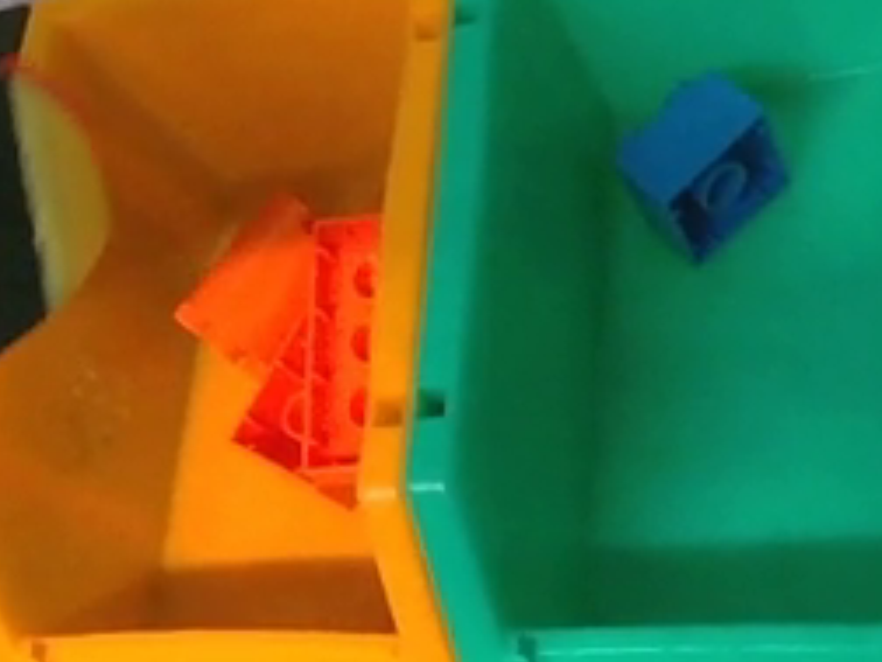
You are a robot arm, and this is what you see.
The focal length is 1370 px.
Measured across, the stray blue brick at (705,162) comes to three centimetres.
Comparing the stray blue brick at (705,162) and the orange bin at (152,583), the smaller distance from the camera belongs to the stray blue brick.
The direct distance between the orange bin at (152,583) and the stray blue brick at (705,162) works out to eighteen centimetres.
